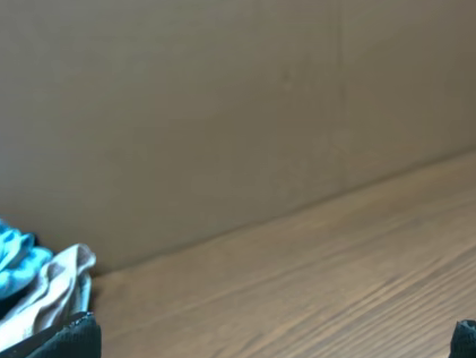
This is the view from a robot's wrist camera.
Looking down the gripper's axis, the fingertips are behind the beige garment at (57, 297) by 23.8 cm.
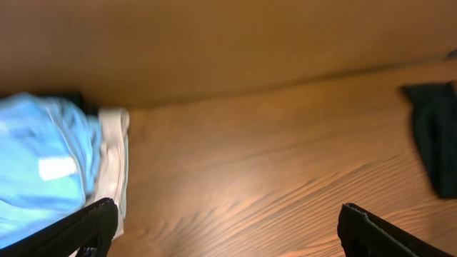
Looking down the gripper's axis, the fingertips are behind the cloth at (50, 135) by 21.4 cm.
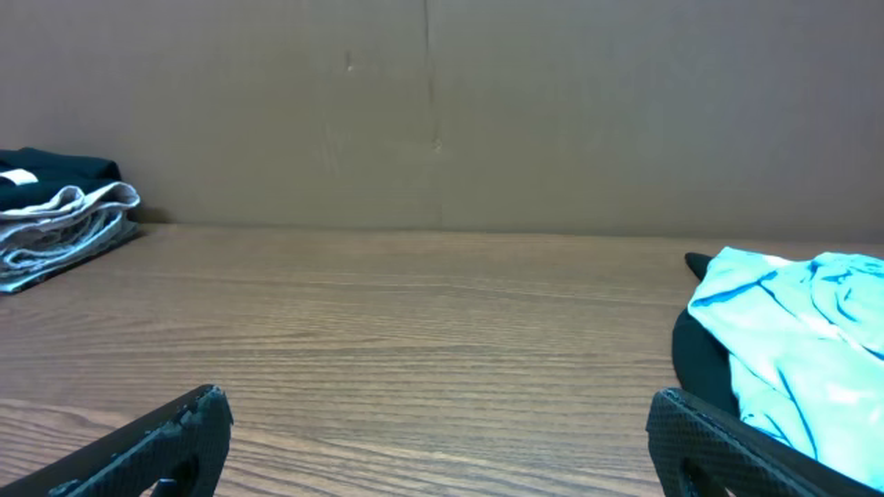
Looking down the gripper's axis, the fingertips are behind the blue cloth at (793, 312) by 26.8 cm.
